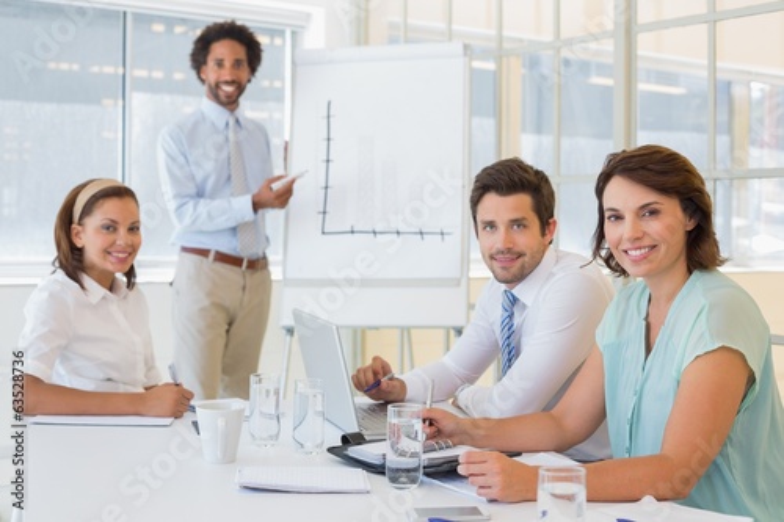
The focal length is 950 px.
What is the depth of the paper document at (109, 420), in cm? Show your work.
Edges: (25, 420), (172, 422)
Physical size ≈ 30.5 cm
Size in the image = √((172 - 25)² + (422 - 420)²) = 147 px
Depth = focal length · physical size / size in the image = 950 · 30.5 / 147 = 197.1 cm
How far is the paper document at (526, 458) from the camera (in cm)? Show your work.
Edges: (442, 486), (572, 460)
Physical size ≈ 22.0 cm
Size in the image = √((572 - 442)² + (486 - 460)²) = 133 px
Depth = focal length · physical size / size in the image = 950 · 22.0 / 133 = 157.1 cm
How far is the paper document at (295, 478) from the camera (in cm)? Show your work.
Edges: (236, 479), (369, 479)
Physical size ≈ 21.2 cm
Size in the image = 369 - 236 = 133 px
Depth = focal length · physical size / size in the image = 950 · 21.2 / 133 = 151.4 cm
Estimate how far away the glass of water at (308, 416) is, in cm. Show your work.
Edges: (308, 378), (308, 453)
Physical size ≈ 14.1 cm
Size in the image = 453 - 378 = 75 px
Depth = focal length · physical size / size in the image = 950 · 14.1 / 75 = 178.6 cm
